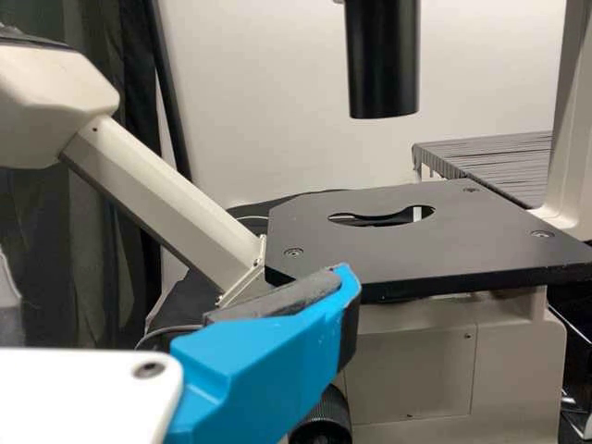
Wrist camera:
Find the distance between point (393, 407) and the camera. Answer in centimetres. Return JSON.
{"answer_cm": 27.2}
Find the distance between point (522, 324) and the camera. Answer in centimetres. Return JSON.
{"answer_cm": 25.5}
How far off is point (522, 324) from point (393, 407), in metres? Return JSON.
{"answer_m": 0.096}
